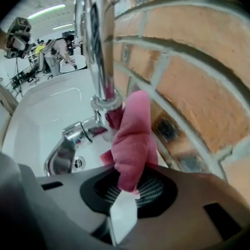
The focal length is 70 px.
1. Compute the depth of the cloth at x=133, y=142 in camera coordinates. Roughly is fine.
Approximately 9 centimetres.
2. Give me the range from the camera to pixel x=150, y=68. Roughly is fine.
Approximately 8 centimetres.
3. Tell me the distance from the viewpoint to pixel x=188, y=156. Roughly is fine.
Approximately 7 centimetres.
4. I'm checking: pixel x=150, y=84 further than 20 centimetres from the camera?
Nope.
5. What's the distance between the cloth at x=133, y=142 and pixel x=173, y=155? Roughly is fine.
Approximately 7 centimetres.
